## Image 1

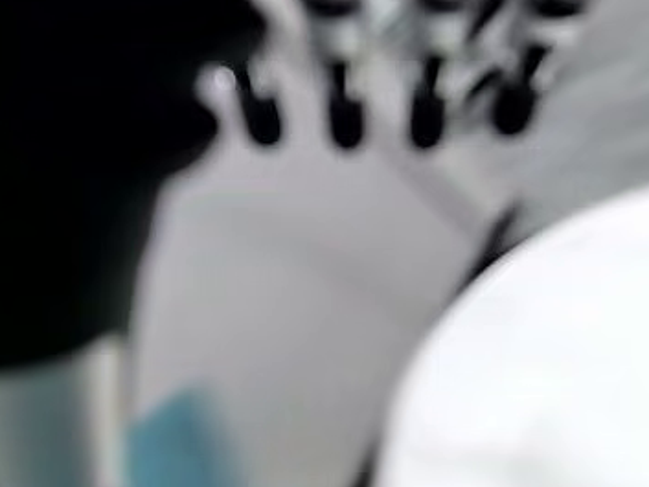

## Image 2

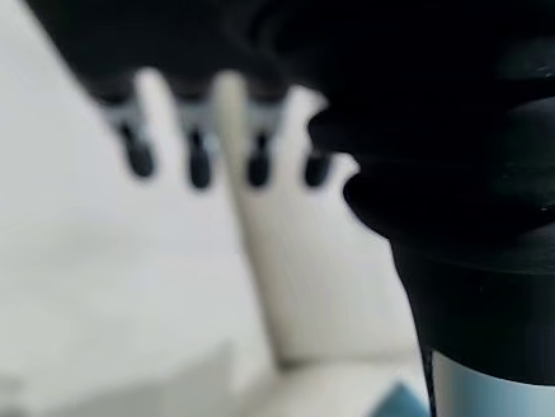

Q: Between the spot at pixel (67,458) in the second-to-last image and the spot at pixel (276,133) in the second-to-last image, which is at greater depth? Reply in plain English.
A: My answer is the spot at pixel (276,133) in the second-to-last image.
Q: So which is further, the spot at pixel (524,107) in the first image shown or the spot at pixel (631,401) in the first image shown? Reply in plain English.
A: It's the spot at pixel (631,401) in the first image shown.
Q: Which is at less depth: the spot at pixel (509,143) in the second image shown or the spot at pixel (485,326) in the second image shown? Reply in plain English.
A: Going with the spot at pixel (509,143) in the second image shown.
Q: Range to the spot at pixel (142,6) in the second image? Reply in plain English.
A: About 76 millimeters.
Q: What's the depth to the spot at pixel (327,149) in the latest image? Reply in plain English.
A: Close to 82 millimeters.
